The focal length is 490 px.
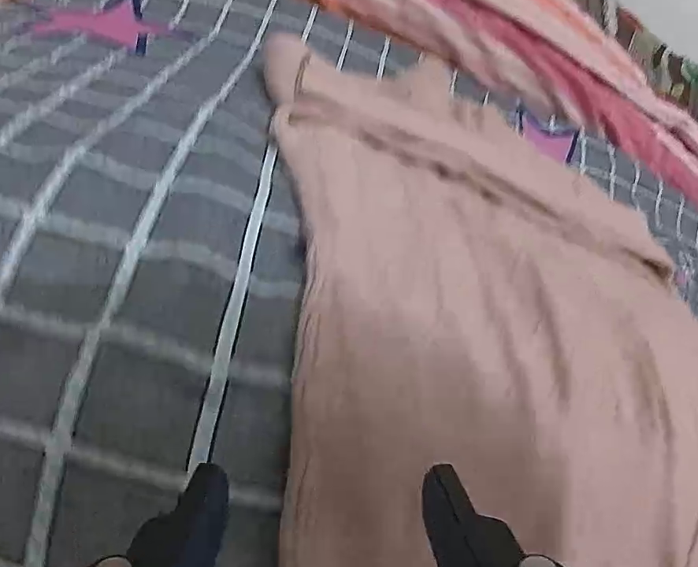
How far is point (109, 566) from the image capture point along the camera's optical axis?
63mm

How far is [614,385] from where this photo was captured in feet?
0.64

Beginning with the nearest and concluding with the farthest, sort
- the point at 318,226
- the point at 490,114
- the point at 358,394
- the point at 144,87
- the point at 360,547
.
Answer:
the point at 360,547, the point at 358,394, the point at 318,226, the point at 144,87, the point at 490,114

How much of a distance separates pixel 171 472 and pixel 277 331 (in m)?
0.06

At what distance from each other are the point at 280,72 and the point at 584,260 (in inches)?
9.67

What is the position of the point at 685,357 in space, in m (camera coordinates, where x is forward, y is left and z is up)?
(0.247, -0.211, -0.037)

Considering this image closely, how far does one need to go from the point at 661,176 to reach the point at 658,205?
58 millimetres

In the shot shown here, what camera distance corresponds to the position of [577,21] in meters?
0.51

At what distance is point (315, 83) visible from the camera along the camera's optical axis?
12.12 inches

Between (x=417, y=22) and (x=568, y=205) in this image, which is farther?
(x=417, y=22)

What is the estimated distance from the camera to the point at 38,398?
119 mm

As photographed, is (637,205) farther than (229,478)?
Yes

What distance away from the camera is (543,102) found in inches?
20.75

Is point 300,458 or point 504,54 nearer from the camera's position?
point 300,458

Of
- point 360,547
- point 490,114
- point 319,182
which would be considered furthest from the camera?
point 490,114

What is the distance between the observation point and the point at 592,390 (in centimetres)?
18.8

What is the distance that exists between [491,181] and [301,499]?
10.40 inches

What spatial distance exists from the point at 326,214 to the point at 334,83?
0.519 feet

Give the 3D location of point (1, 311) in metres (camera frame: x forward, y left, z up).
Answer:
(0.128, 0.112, -0.005)

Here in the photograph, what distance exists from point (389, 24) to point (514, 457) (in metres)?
0.49

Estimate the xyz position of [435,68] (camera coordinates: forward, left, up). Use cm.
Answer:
(44.4, -8.6, 21.6)

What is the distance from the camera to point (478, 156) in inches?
13.13

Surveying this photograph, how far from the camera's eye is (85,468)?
11.4 cm
